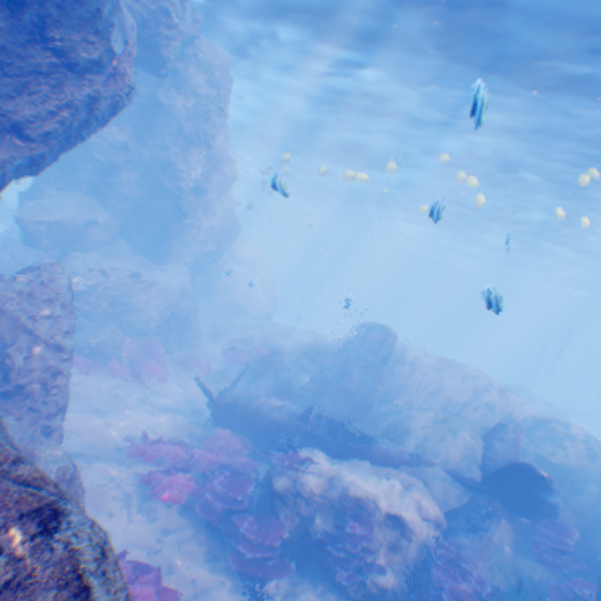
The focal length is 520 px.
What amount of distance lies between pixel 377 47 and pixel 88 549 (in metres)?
16.9

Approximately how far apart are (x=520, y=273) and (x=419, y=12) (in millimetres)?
49459

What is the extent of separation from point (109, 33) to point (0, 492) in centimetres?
830

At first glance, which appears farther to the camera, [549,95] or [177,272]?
[177,272]

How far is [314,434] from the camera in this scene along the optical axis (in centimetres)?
1524

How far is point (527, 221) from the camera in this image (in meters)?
32.6

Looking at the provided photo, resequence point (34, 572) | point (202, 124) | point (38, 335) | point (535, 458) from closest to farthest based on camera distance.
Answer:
1. point (34, 572)
2. point (38, 335)
3. point (535, 458)
4. point (202, 124)

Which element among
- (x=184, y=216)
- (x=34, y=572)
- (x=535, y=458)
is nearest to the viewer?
(x=34, y=572)

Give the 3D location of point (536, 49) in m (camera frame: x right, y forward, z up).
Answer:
(6.60, 13.45, 6.99)

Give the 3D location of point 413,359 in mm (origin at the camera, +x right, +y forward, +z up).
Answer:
(4880, 21543, -2495)

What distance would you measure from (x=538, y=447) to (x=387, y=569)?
24.1 ft

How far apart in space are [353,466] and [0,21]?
10709 mm

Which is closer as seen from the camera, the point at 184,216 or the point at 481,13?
the point at 481,13

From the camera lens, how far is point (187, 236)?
80.2 ft

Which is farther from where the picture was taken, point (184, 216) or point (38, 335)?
point (184, 216)

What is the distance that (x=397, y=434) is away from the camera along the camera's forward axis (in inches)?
578

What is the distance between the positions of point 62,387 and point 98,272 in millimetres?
9146

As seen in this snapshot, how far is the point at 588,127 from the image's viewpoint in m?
16.8

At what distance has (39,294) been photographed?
11785mm

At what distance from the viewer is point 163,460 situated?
14473 millimetres

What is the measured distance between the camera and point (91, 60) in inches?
371

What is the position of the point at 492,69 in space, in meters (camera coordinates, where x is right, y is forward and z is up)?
(6.05, 15.32, 7.24)

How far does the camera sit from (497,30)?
13.3m
